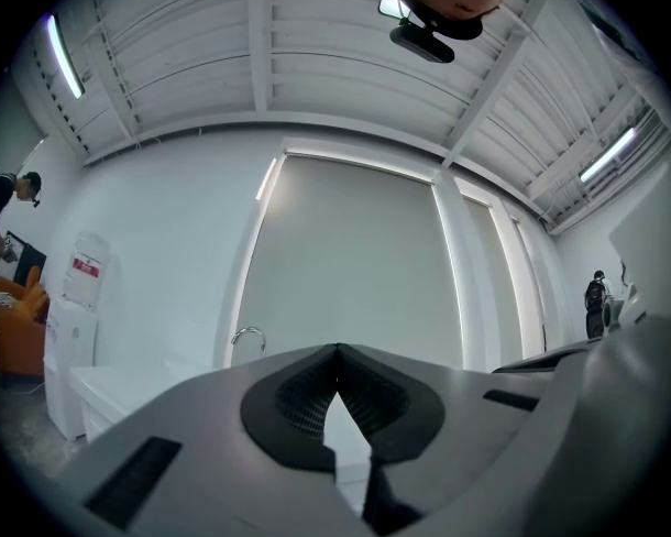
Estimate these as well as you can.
Do you think the surface at [459, 306] or the curved faucet at [249, 330] is closer to the camera?
Depth-wise, of the surface at [459, 306] and the curved faucet at [249, 330], the nearer is the curved faucet at [249, 330].
Estimate depth: the surface at [459, 358].
From where the picture was taken, the surface at [459, 358] is about 919 millimetres away.
How far does the surface at [260, 275] lie from the point of view of this shot?
In this image, the depth of the surface at [260, 275] is roughly 934 millimetres.
